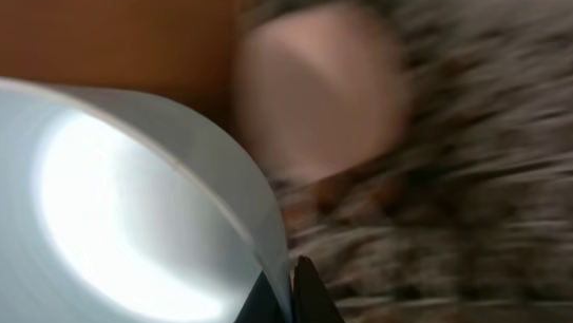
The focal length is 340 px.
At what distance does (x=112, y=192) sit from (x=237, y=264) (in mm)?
53

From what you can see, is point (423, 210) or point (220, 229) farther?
point (423, 210)

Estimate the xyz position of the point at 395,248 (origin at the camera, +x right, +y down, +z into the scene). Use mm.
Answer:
(92, 74, 291)

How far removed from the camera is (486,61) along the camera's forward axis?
1.069 ft

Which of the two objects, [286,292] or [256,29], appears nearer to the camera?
[286,292]

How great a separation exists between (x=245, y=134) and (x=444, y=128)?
0.599 feet

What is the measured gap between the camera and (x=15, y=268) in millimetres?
124

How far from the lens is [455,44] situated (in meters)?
0.329

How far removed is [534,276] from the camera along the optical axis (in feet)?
0.968

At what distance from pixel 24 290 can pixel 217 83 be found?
0.750 ft

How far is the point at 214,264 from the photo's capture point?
0.415 ft

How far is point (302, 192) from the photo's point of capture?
0.295m

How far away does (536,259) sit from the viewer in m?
0.298

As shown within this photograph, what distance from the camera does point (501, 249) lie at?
0.976 feet

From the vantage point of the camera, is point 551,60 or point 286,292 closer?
point 286,292

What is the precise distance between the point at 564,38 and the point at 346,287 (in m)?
0.310

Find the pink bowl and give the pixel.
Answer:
(323, 91)

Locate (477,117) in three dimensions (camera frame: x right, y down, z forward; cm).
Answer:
(17.7, -4.1, 31.8)
